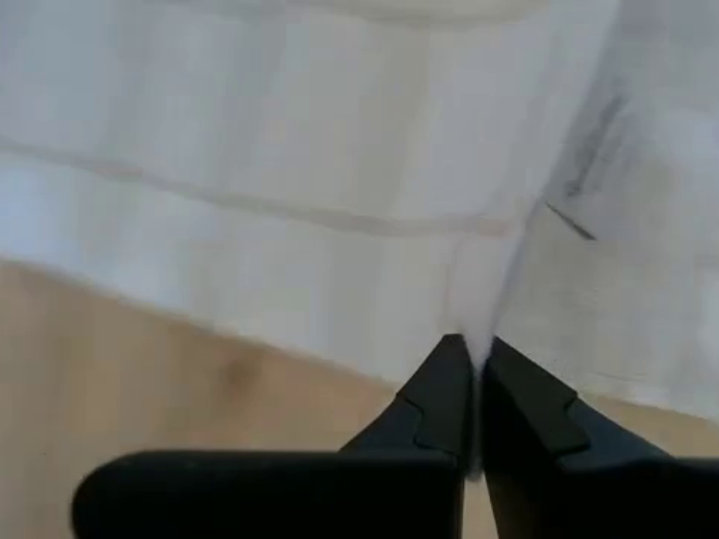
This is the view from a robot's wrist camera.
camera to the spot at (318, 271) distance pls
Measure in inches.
8 inches.
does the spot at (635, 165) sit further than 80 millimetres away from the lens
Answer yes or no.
Yes.
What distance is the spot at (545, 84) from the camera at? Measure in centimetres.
18 centimetres.
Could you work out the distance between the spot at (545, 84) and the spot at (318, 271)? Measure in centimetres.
12 centimetres.
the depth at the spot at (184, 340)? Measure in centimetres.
23 centimetres.
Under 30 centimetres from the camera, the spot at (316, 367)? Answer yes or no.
Yes.
